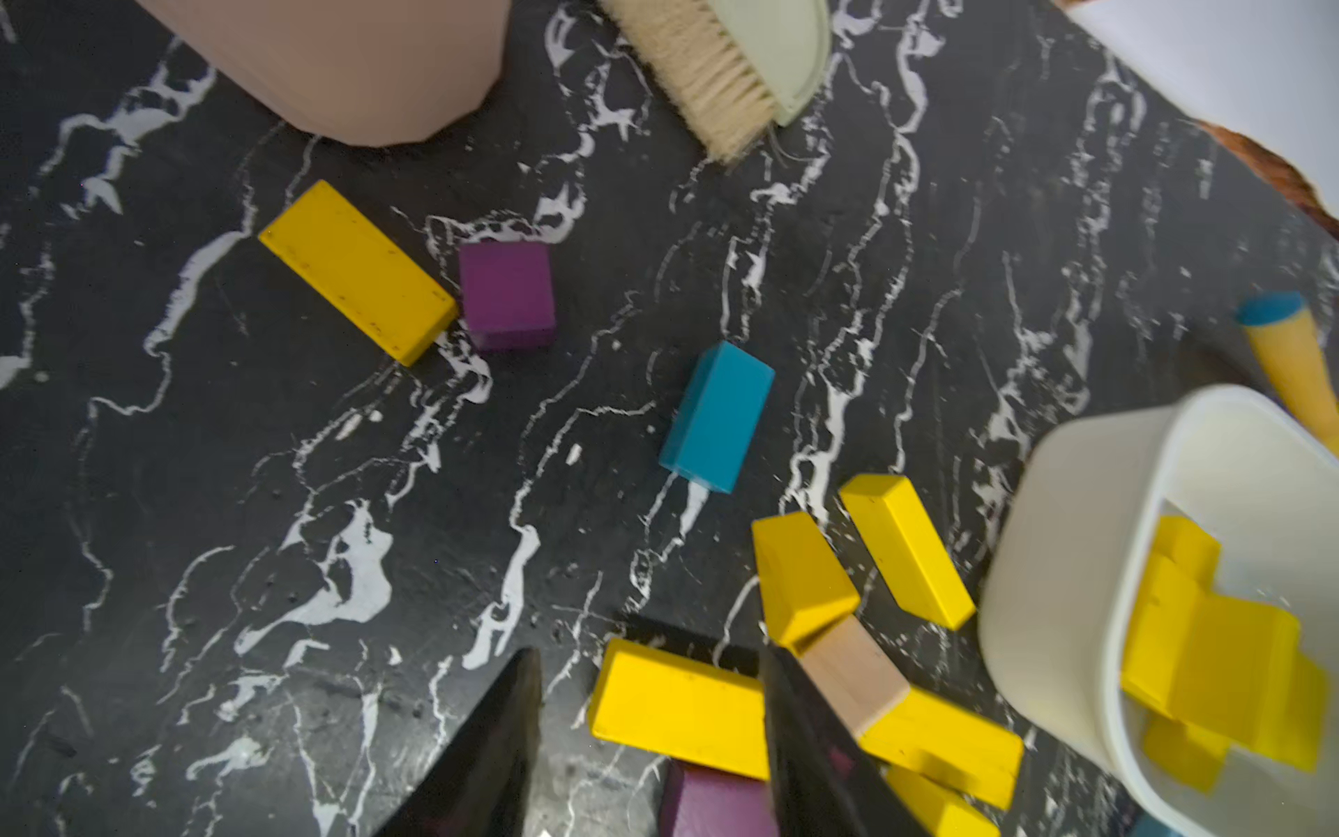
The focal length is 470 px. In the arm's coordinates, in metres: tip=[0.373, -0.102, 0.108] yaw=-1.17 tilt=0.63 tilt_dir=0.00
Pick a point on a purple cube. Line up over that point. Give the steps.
Purple cube: pixel (505, 293)
Going straight down, the gripper lands at: (589, 569)
Error right in the picture ≈ -0.034 m
Error up in the picture ≈ 0.094 m
Picture right, in the arm's axes = (cos(yaw), sin(yaw)) = (cos(-1.17), sin(-1.17)) = (0.390, -0.921)
Picture up, in the arm's axes = (-sin(yaw), cos(yaw)) = (0.921, 0.390)
Move = error right × picture right + error up × picture up = -0.034 × (0.390, -0.921) + 0.094 × (0.921, 0.390) = (0.073, 0.068) m
Goal = tip + move = (0.373, -0.102) + (0.073, 0.068) = (0.446, -0.034) m
Distance to move = √(0.073² + 0.068²) = 0.100 m
Already lined up (within 0.02 m)? 0.100 ≥ 0.02, so no
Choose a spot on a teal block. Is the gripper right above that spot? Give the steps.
Teal block: pixel (717, 418)
Going straight down, the gripper lands at: (589, 569)
Error right in the picture ≈ 0.044 m
Error up in the picture ≈ 0.055 m
Picture right, in the arm's axes = (cos(yaw), sin(yaw)) = (cos(-1.17), sin(-1.17)) = (0.390, -0.921)
Picture up, in the arm's axes = (-sin(yaw), cos(yaw)) = (0.921, 0.390)
Move = error right × picture right + error up × picture up = 0.044 × (0.390, -0.921) + 0.055 × (0.921, 0.390) = (0.068, -0.019) m
Goal = tip + move = (0.373, -0.102) + (0.068, -0.019) = (0.441, -0.121) m
Distance to move = √(0.068² + (-0.019)²) = 0.071 m
Lined up (within 0.02 m)? 0.071 ≥ 0.02, so no
